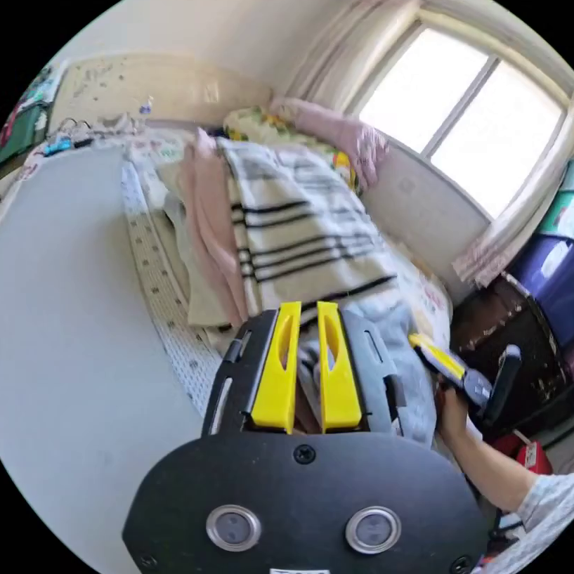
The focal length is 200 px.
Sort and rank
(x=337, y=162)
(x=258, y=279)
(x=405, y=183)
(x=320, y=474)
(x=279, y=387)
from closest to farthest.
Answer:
(x=320, y=474) < (x=279, y=387) < (x=258, y=279) < (x=337, y=162) < (x=405, y=183)

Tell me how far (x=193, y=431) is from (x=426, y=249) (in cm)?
142.0

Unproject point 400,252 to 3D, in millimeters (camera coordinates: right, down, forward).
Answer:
(703, -226, 1100)

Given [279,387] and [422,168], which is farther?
[422,168]

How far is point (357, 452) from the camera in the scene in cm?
4.0

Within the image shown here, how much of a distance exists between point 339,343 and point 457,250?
1374 mm

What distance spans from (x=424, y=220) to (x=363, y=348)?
136.5cm

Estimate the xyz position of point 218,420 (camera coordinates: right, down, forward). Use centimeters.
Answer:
(-2.7, 4.9, 6.2)

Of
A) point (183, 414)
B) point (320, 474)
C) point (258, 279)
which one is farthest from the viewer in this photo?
point (258, 279)

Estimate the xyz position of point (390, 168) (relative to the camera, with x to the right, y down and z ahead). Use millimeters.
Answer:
(671, -814, 1085)

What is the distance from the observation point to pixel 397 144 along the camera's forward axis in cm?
101.2

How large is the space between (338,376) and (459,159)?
1.753 meters

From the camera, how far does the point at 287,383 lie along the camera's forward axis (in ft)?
0.233

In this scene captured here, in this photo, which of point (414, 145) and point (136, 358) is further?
point (414, 145)

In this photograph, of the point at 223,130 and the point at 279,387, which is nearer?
the point at 279,387

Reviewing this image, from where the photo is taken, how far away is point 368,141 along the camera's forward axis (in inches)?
32.46

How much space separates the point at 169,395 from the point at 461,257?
1441mm

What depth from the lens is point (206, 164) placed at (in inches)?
9.34

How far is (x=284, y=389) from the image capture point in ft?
0.226

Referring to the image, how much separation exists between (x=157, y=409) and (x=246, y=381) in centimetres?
15.4

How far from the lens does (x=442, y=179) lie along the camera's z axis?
901 mm

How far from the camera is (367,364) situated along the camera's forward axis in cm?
7.4

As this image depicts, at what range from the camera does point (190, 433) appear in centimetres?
14.4
